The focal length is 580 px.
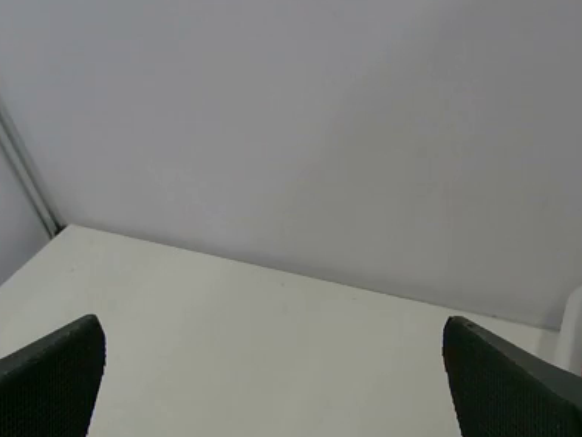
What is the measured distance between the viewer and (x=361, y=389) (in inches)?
26.49

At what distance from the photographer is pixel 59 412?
0.381ft

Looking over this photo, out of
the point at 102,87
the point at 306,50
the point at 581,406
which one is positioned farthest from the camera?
the point at 102,87

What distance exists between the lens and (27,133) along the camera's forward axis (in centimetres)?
95.4

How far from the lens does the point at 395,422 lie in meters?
0.629

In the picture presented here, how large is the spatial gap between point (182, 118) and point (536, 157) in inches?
17.29

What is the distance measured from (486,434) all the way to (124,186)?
2.839ft

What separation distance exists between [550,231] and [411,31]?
259mm

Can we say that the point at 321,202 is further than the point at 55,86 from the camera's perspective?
No

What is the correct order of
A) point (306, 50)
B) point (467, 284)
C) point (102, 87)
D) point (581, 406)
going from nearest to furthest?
1. point (581, 406)
2. point (306, 50)
3. point (467, 284)
4. point (102, 87)

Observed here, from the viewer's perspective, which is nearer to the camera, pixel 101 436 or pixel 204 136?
pixel 101 436

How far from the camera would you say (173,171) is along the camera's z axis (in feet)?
2.774

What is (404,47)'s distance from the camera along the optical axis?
58.0 centimetres

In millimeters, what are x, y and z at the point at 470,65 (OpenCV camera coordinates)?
(170, -144, 560)

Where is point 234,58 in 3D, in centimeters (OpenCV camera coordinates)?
(-6.6, -18.4, 67.9)

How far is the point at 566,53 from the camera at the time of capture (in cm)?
51.6

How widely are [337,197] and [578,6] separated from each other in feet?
1.104

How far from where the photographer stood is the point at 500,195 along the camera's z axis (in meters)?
0.628

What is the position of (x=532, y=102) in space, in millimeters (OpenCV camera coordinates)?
(227, -109, 555)

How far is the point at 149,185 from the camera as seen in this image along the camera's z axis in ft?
2.922

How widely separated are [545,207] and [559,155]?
64 millimetres

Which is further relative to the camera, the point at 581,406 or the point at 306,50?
the point at 306,50

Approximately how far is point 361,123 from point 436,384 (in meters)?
0.312
